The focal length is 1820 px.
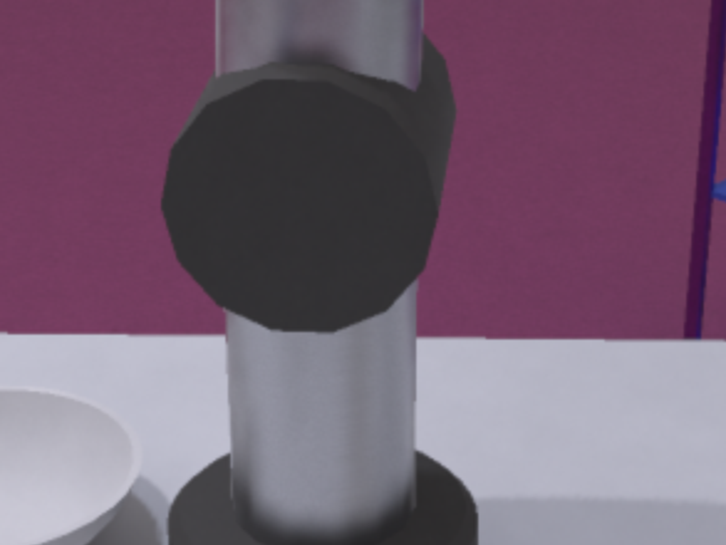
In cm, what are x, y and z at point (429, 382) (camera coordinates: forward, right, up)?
(72.2, 2.7, -4.4)

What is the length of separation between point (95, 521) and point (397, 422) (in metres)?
0.108

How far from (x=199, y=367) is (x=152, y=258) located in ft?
5.299

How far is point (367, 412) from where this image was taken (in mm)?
534

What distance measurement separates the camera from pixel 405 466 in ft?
1.823

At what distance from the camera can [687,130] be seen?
275.5cm

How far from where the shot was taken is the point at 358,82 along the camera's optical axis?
0.482 metres

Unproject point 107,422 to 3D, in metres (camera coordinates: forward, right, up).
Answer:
(0.639, -0.089, -0.053)

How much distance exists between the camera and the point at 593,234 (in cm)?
240.3

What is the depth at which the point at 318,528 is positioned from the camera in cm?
54.7

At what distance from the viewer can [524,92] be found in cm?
290.8

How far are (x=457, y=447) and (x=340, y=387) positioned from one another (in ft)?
0.520

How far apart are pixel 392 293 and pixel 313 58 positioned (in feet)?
0.222

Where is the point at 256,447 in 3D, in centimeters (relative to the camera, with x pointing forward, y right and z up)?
(54.3, -3.2, -5.2)

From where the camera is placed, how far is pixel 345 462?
0.538 m

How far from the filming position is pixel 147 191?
2.537 meters
